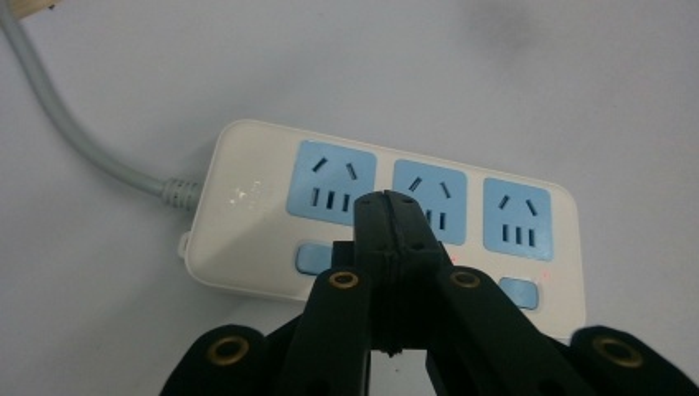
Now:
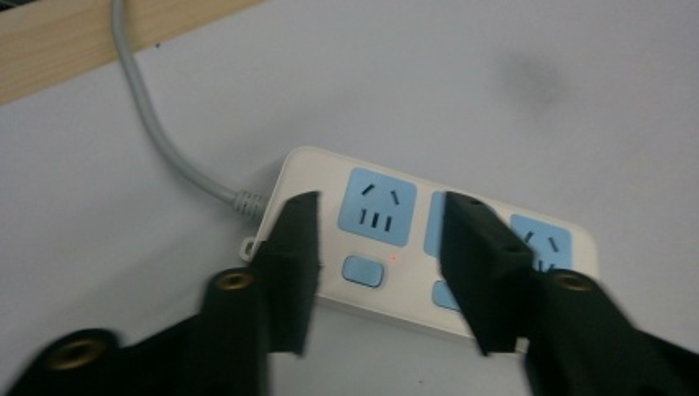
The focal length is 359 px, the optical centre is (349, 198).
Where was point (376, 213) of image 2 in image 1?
[331, 192]
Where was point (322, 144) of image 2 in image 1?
[267, 115]
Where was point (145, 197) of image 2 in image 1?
[57, 196]
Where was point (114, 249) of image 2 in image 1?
[23, 264]
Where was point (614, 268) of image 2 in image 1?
[594, 223]
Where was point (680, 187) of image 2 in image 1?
[656, 130]
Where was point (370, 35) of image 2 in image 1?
out of view
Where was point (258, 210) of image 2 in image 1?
[191, 201]
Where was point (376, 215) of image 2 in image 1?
[331, 194]
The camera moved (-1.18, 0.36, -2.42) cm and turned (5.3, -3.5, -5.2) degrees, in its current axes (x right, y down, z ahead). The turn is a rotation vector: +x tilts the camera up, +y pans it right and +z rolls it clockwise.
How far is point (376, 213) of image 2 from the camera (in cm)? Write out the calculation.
Same point in image 1: (331, 192)
Lens distortion: small
Corrected for the turn = (331, 192) rotated by (-5.3, 3.5, 5.2) degrees = (352, 225)
Shift in x = 352 - 376 = -24 px
Pixels from centre = 352 - 349 = 3 px
Depth = (focal length × move right - pixels from centre × move ahead) / shift = (359 × (-1.18) - 3 × (-2.42)) / (-24) = (-423.62 - (-7.26)) / (-24) = -416.36 / (-24) = 17.3 cm
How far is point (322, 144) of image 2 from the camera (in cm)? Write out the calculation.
Same point in image 1: (267, 115)
Lens distortion: small
Corrected for the turn = (267, 115) rotated by (-5.3, 3.5, 5.2) degrees = (297, 144)
Shift in x = 297 - 322 = -25 px
Pixels from centre = 297 - 349 = -52 px
Depth = (focal length × move right - pixels from centre × move ahead) / shift = (359 × (-1.18) - (-52) × (-2.42)) / (-25) = (-423.62 - 125.84) / (-25) = -549.46 / (-25) = 22.0 cm
